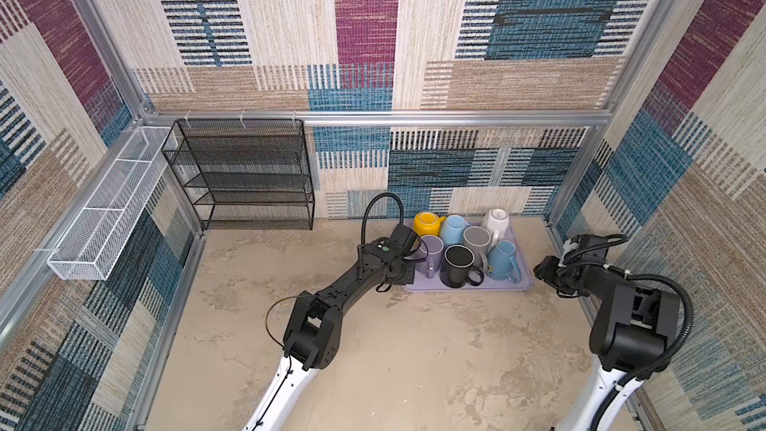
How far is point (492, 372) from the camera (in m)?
0.910
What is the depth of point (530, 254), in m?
1.131
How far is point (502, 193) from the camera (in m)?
1.207
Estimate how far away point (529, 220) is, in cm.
125.0
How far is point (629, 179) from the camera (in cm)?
91.4
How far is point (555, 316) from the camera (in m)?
1.005
